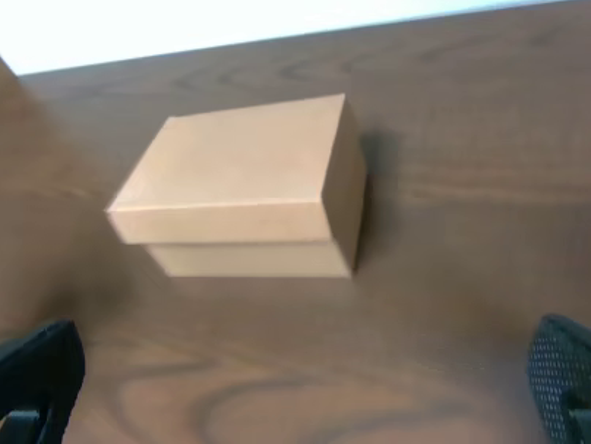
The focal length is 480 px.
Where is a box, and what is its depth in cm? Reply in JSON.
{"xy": [237, 202], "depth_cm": 36.4}
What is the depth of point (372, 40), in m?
0.679
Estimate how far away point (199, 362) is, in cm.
40.1
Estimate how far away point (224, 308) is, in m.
0.432
